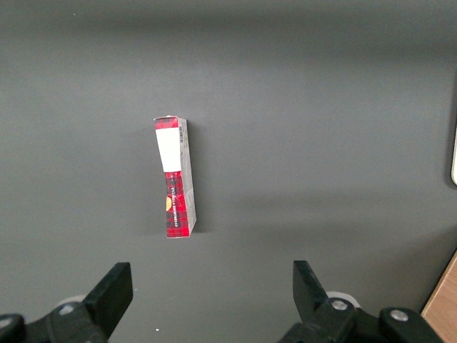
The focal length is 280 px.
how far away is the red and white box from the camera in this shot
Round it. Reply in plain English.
From the viewpoint of this photo, the red and white box is 0.44 metres away.
